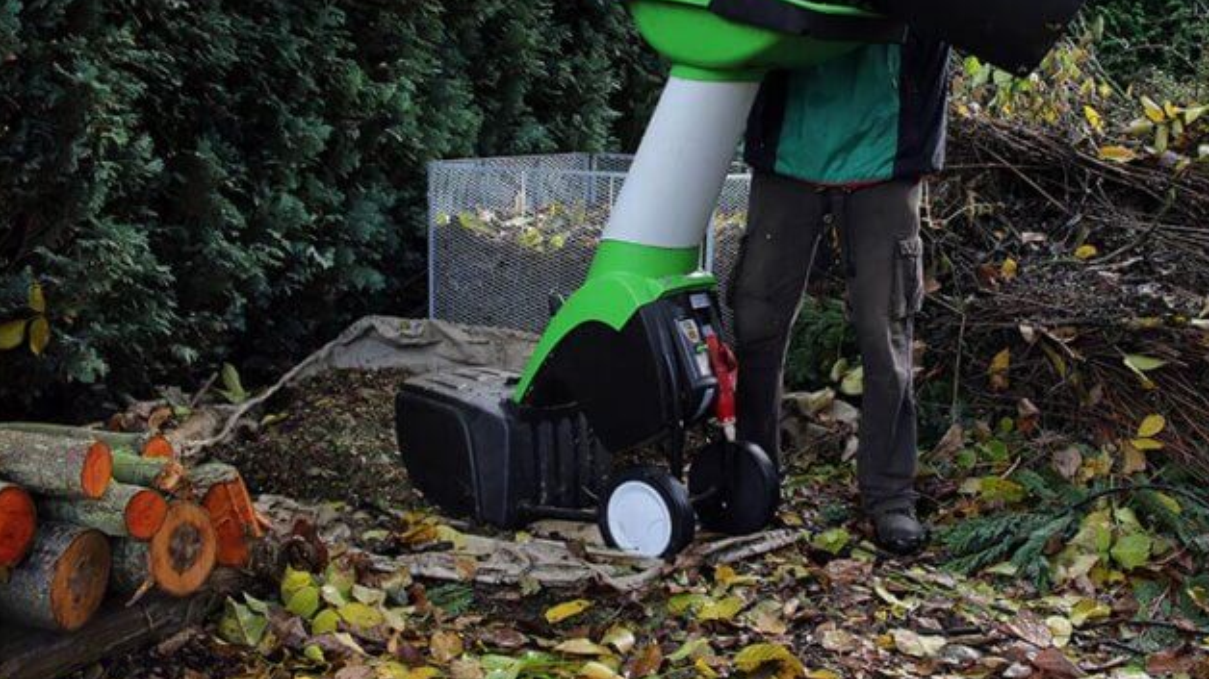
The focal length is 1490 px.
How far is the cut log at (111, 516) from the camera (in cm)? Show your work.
Edge pixels: (40, 498), (163, 520)
Actual size ≈ 21.8 cm
Size in the image = √((163 − 40)² + (520 − 498)²) = 125 px
Distance from the camera = focal length × actual size / size in the image = 1490 × 21.8 / 125 = 259.9 cm
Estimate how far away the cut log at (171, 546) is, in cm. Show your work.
Edge pixels: (113, 549), (218, 549)
Actual size ≈ 18.8 cm
Size in the image = 218 − 113 = 105 px
Distance from the camera = focal length × actual size / size in the image = 1490 × 18.8 / 105 = 266.8 cm
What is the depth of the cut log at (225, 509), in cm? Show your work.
Edge pixels: (202, 464), (246, 565)
Actual size ≈ 21.4 cm
Size in the image = √((246 − 202)² + (565 − 464)²) = 110 px
Distance from the camera = focal length × actual size / size in the image = 1490 × 21.4 / 110 = 289.9 cm
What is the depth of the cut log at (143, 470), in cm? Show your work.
Edge pixels: (112, 461), (180, 478)
Actual size ≈ 13.0 cm
Size in the image = √((180 − 112)² + (478 − 461)²) = 70 px
Distance from the camera = focal length × actual size / size in the image = 1490 × 13.0 / 70 = 276.7 cm
